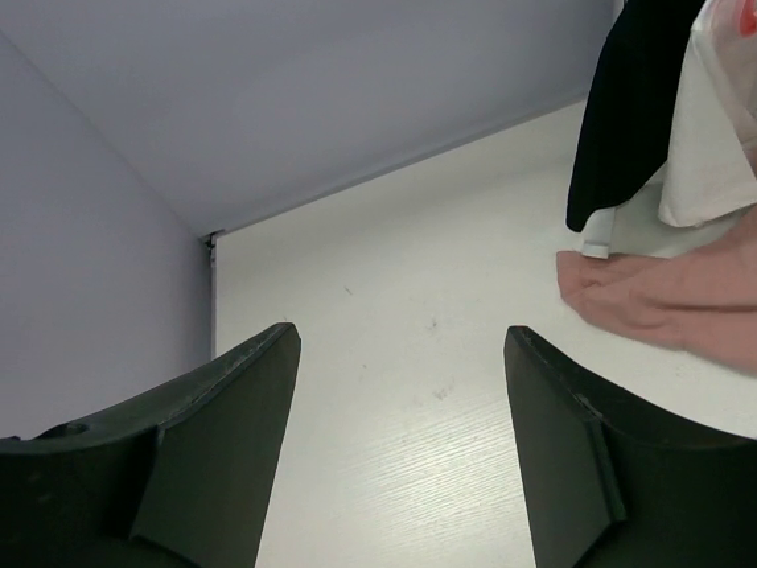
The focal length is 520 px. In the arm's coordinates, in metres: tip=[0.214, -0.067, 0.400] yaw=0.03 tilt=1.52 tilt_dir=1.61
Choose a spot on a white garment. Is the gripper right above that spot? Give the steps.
White garment: pixel (741, 89)
Going straight down, the gripper lands at: (528, 549)
Offset right in the picture ~ 0.235 m
Offset up in the picture ~ 0.306 m
Picture right, in the arm's axes = (cos(yaw), sin(yaw)) = (cos(0.03), sin(0.03)) = (1.000, 0.030)
Picture up, in the arm's axes = (-sin(yaw), cos(yaw)) = (-0.030, 1.000)
Move = offset right * picture right + offset up * picture up = 0.235 * (1.000, 0.030) + 0.306 * (-0.030, 1.000) = (0.226, 0.313) m
New position = tip + move = (0.214, -0.067) + (0.226, 0.313) = (0.440, 0.246) m
Distance to move = sqrt(0.226**2 + 0.313**2) = 0.386 m
Lined up (within 0.02 m)? 0.386 >= 0.02, so no
